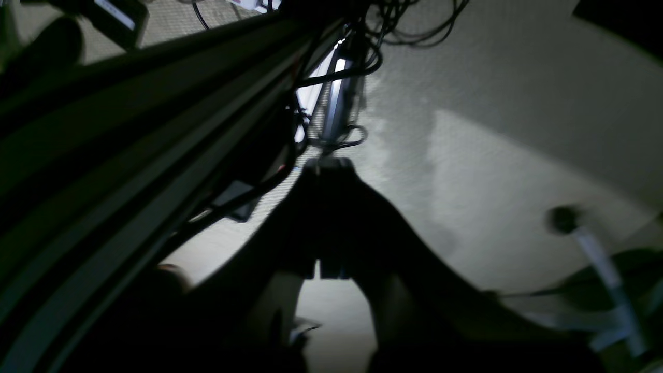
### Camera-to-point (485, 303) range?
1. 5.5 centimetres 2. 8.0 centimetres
1

